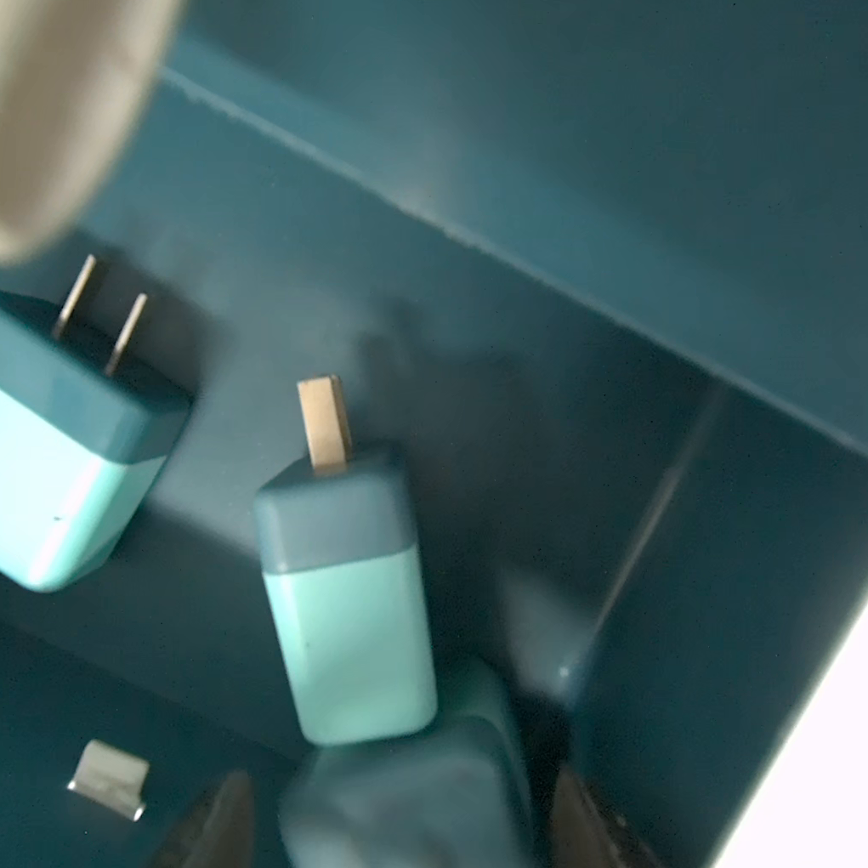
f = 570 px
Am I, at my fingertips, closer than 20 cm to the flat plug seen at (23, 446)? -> yes
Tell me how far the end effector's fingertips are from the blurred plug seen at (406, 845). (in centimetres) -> 1.7 cm
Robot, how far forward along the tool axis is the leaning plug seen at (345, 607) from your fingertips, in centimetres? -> 2.4 cm
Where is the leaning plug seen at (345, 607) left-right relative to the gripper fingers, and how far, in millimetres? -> left: 12 mm
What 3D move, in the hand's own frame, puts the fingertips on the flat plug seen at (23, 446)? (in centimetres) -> left: 8.6 cm, up: 3.7 cm, forward: 5.4 cm
